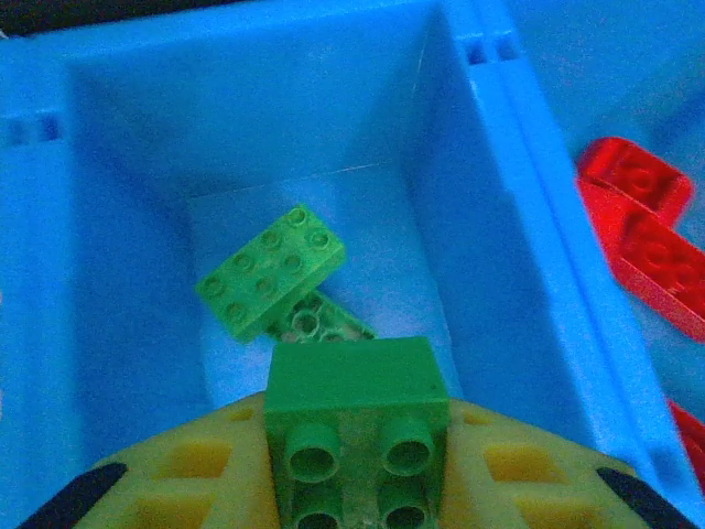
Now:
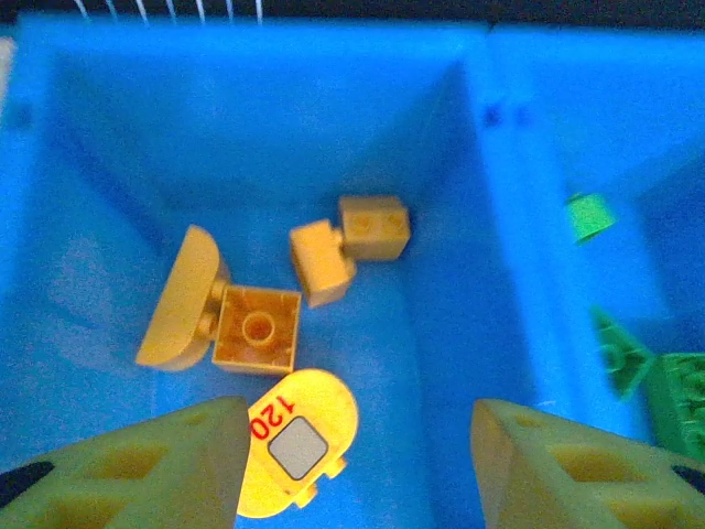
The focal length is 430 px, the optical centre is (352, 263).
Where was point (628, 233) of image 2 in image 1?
[390, 198]
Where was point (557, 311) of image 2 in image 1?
[29, 336]
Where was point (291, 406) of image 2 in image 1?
out of view
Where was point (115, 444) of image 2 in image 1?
on the gripper
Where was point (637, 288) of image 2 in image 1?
[396, 256]
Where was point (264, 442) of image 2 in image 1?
out of view
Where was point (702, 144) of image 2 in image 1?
[401, 99]
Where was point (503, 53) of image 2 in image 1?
[41, 60]
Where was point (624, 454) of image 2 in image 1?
on the gripper
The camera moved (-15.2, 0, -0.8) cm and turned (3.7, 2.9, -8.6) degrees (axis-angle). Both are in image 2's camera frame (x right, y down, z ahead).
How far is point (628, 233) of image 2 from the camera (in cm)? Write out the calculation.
Same point in image 1: (390, 198)
Lens distortion: small
With the camera's turn undone = (390, 198) rotated by (-3.7, -2.9, 8.6) degrees = (375, 231)
Parallax in x = 375 - 628 = -253 px
Pixels from centre = 375 - 352 = 23 px
Depth = (focal length × move right - pixels from centre × move ahead) / parallax = (430 × (-15.2) - 23 × (-0.8)) / (-253) = (-6536 - (-18.4)) / (-253) = -6517.6 / (-253) = 25.8 cm
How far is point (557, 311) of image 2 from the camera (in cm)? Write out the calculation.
Same point in image 1: (29, 336)
Lens distortion: small
With the camera's turn undone = (29, 336) rotated by (-3.7, -2.9, 8.6) degrees = (-20, 315)
Parallax in x = -20 - 557 = -577 px
Pixels from centre = -20 - 352 = -372 px
Depth = (focal length × move right - pixels from centre × move ahead) / parallax = (430 × (-15.2) - (-372) × (-0.8)) / (-577) = (-6536 - 297.6) / (-577) = -6833.6 / (-577) = 11.8 cm
